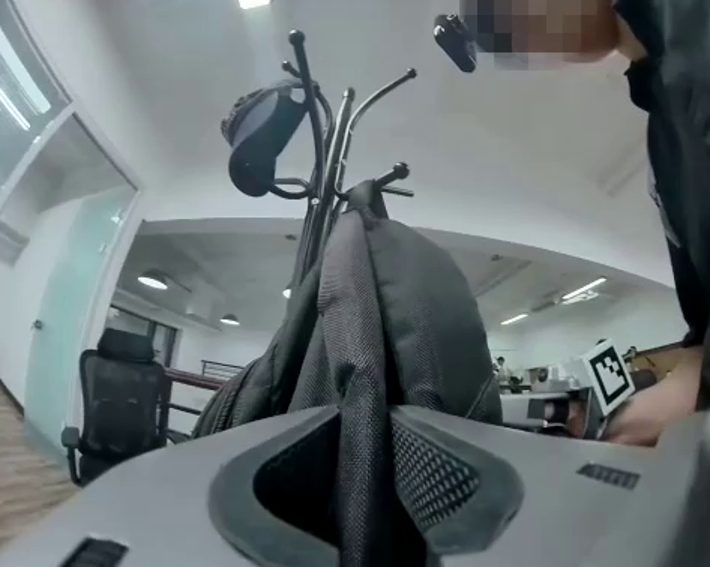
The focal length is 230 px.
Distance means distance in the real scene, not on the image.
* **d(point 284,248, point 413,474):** 4.16 m.
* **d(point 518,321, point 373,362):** 6.43 m.
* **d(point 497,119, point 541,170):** 0.76 m.
